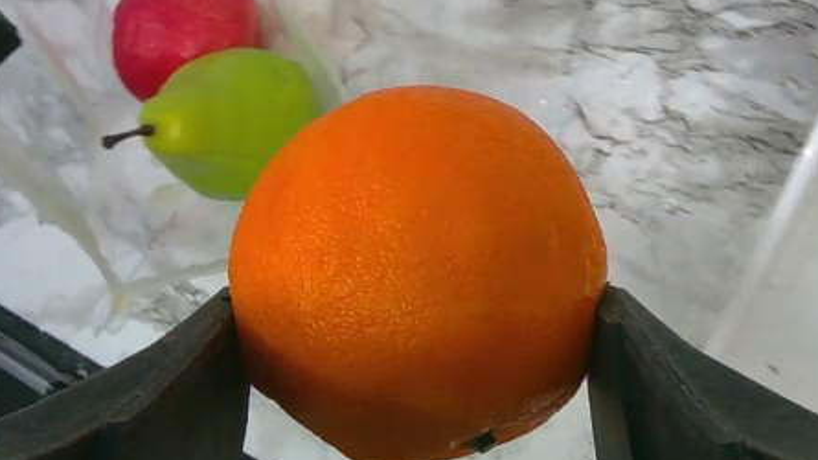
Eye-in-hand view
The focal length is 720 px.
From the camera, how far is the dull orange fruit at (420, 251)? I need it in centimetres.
11.3 cm.

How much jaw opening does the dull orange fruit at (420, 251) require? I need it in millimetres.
66 mm.

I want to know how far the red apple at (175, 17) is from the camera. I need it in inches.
13.4 in.

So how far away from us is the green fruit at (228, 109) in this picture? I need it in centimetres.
29.0 cm.

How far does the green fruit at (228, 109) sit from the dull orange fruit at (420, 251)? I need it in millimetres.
204 mm.

